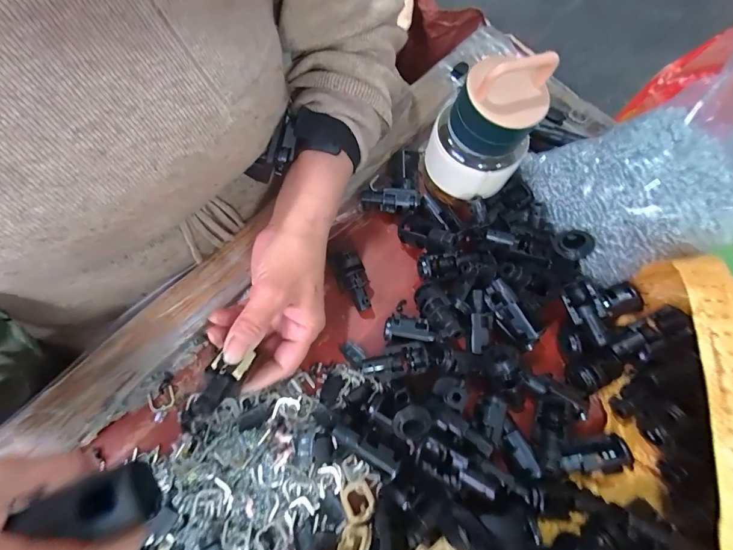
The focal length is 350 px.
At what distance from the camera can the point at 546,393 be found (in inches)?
10.59

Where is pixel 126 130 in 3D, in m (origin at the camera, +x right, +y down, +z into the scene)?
(-0.115, -0.069, 0.166)

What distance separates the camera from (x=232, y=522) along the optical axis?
0.245m

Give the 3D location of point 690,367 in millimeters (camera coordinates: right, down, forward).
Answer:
(227, 65, 243)

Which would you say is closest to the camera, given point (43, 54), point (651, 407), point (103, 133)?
point (43, 54)

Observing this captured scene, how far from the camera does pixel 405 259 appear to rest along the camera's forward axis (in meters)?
0.324

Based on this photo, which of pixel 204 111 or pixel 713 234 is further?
pixel 713 234

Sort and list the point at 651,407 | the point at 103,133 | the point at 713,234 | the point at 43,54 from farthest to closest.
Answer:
the point at 651,407 > the point at 713,234 > the point at 103,133 > the point at 43,54

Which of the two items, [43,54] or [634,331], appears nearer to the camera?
[43,54]

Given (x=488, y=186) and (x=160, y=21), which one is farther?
(x=488, y=186)

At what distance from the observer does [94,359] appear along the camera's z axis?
0.270 m

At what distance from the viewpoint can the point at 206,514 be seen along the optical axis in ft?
0.804

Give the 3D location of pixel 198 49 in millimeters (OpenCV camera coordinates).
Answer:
(-82, -110, 169)

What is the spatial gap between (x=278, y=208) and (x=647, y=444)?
338 millimetres

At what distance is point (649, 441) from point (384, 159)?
12.80 inches

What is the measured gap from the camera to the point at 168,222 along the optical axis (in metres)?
0.223

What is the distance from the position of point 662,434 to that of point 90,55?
41.3 centimetres

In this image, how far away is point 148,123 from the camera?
16.9 cm

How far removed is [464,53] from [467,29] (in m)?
0.379

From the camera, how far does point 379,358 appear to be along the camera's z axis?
0.276 metres

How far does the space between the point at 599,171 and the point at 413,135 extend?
16.9cm

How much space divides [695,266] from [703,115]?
12.1cm

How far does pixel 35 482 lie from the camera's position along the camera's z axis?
16.4cm
